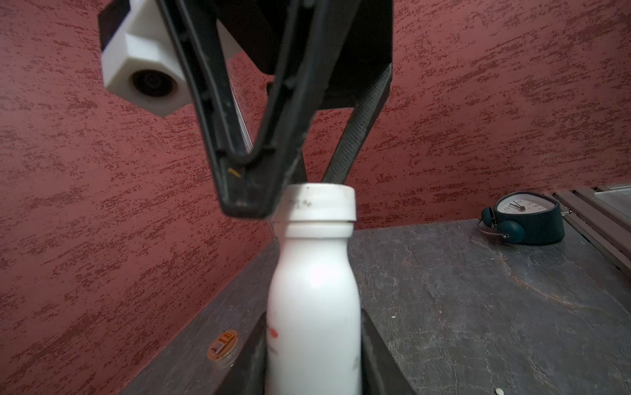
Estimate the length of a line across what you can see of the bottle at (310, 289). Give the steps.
True span ~ 3.0 cm
Edge pixels: (269, 289), (358, 289)
Span in pixels = 358 - 269 = 89 px
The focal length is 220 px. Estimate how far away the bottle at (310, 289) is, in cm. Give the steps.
Distance from the camera = focal length * true span / span in pixels = 220 * 3.0 / 89 = 7.4 cm
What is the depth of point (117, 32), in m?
0.101
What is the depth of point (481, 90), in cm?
46.3
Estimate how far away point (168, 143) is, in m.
0.541
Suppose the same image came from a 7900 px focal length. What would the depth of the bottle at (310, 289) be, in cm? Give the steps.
Distance from the camera = focal length * true span / span in pixels = 7900 * 3.0 / 89 = 266.3 cm
